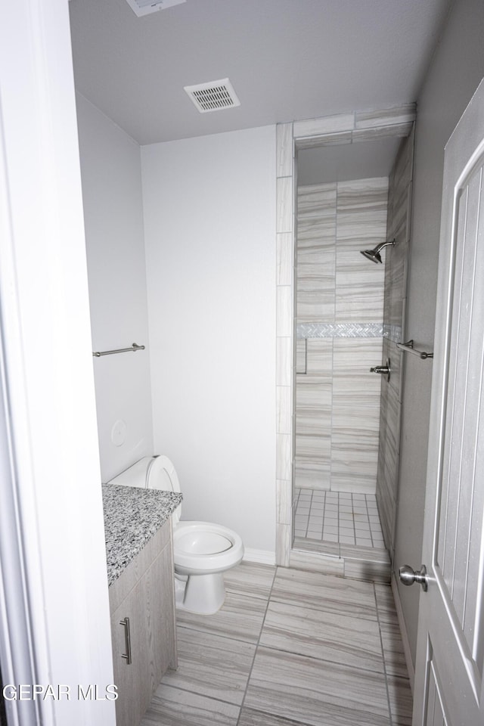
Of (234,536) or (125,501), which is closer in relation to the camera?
(125,501)

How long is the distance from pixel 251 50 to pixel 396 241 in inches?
53.0

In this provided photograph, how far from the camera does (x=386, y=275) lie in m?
2.80

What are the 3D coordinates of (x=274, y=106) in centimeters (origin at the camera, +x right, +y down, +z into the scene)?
(16, -127, 180)

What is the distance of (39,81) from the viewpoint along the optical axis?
496 millimetres

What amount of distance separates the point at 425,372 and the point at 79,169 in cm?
136

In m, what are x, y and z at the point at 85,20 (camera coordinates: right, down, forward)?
(-0.55, -1.20, 1.27)

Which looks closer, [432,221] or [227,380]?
[432,221]

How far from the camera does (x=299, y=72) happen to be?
5.11 ft

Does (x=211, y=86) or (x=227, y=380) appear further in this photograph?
(x=227, y=380)

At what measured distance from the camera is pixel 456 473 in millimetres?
714

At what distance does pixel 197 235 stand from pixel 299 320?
4.20 ft

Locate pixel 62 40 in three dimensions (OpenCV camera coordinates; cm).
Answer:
(-27, -48, 54)

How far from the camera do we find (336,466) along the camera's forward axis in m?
3.16

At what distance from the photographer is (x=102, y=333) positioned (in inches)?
72.8

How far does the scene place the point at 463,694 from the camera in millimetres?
624

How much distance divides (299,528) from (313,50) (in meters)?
2.69

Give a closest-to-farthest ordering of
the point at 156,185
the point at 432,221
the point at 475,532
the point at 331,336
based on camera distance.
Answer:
the point at 475,532 → the point at 432,221 → the point at 156,185 → the point at 331,336

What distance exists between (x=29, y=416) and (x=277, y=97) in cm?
187

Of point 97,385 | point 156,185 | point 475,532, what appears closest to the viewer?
point 475,532

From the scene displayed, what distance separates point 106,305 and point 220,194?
91 cm

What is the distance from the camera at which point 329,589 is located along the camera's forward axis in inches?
81.1

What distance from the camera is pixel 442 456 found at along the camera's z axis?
2.72 feet
